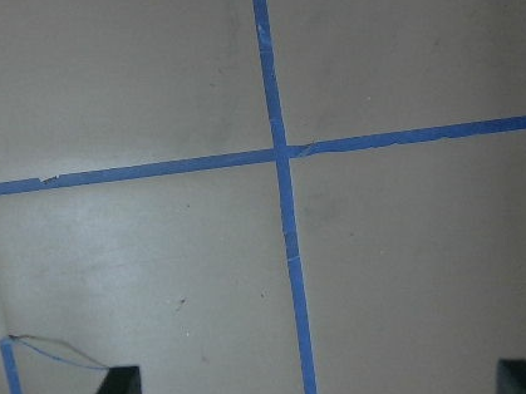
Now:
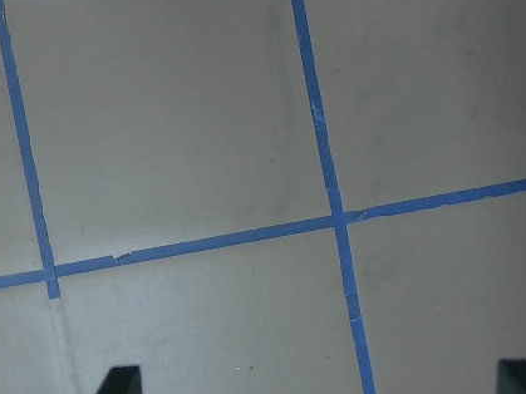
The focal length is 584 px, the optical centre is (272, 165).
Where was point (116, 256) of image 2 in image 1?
[43, 179]
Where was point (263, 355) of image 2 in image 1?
[195, 289]
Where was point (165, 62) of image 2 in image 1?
out of view
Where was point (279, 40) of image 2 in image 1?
out of view
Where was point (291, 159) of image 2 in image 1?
[233, 85]
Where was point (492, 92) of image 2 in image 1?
[459, 21]
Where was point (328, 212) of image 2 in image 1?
[270, 145]
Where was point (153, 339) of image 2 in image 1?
[82, 266]
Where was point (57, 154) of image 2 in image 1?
out of view
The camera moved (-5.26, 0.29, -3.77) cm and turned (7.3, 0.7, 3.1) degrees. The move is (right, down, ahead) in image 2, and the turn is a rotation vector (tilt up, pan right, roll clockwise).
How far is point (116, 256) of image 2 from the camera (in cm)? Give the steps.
Match in image 1: (43, 179)
Lens distortion: small
Corrected for the turn = (43, 179) rotated by (-7.3, -0.7, -3.1) degrees = (35, 267)
Shift in x = 35 - 116 = -81 px
Pixels from centre = 35 - 272 = -237 px
Depth = (focal length * move right - pixels from centre * move ahead) / shift = (584 * (-5.26) - (-237) * (-3.77)) / (-81) = (-3071.84 - 893.49) / (-81) = -3965.33 / (-81) = 49.0 cm
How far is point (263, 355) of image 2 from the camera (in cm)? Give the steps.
Match in image 1: (195, 289)
Lens distortion: small
Corrected for the turn = (195, 289) rotated by (-7.3, -0.7, -3.1) degrees = (194, 374)
Shift in x = 194 - 263 = -69 px
Pixels from centre = 194 - 272 = -78 px
Depth = (focal length * move right - pixels from centre * move ahead) / shift = (584 * (-5.26) - (-78) * (-3.77)) / (-69) = (-3071.84 - 294.06) / (-69) = -3365.9 / (-69) = 48.8 cm
